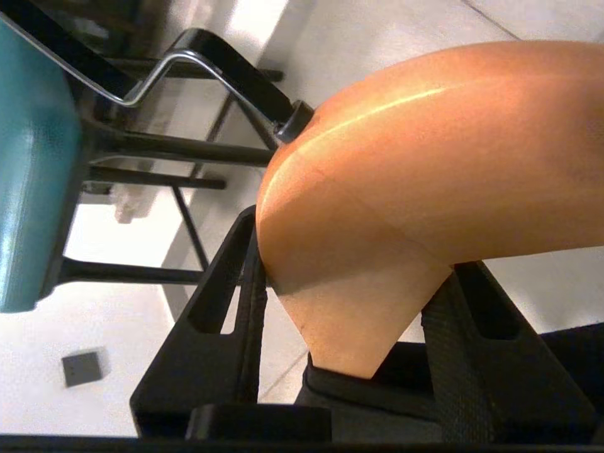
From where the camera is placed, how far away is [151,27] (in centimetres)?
107.6

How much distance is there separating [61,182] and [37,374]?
31.89 inches

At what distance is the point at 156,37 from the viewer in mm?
1087

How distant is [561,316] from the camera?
23.10 inches

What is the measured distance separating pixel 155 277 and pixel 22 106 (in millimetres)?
441

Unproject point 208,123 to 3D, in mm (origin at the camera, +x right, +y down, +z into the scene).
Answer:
(-283, -312, 1245)

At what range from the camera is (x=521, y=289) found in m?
0.63

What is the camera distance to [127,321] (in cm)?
135.3

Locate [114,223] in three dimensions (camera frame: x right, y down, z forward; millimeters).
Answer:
(-625, -11, 1363)

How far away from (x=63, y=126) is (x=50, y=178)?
76 mm

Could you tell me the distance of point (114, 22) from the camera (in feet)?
3.42

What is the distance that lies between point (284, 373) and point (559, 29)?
1.02 meters

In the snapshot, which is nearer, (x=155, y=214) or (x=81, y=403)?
(x=81, y=403)

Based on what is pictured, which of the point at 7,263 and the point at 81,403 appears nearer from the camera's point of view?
the point at 7,263

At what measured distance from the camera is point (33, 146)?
1.755 feet

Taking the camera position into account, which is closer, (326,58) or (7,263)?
(7,263)

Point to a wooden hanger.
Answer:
(469,151)

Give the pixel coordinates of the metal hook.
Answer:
(166,60)

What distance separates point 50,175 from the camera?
56.5cm
